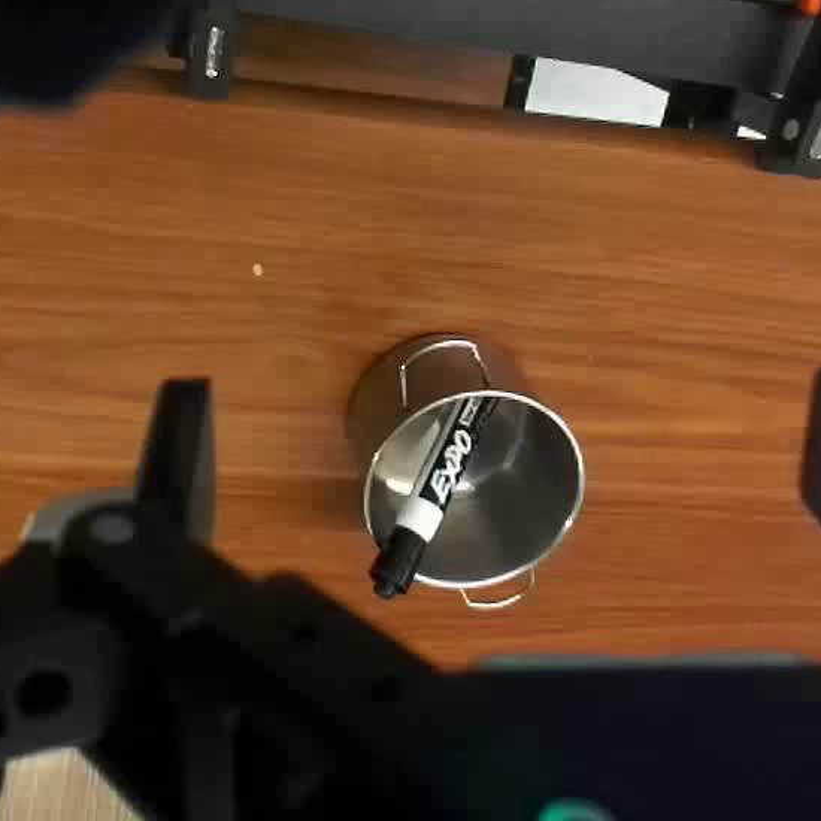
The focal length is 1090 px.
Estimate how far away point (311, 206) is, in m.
0.482
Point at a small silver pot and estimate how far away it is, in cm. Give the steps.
Pixel: (520, 490)
Edge pixels: (366, 372), (548, 553)
Apparent size = √((548 - 366)² + (553 - 372)²) = 257 px
Physical size ≈ 11.6 cm
Distance from the camera = focal length · physical size / apparent size = 1090 · 11.6 / 257 = 49.2 cm
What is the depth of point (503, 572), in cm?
49.8
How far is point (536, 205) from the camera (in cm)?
49.6
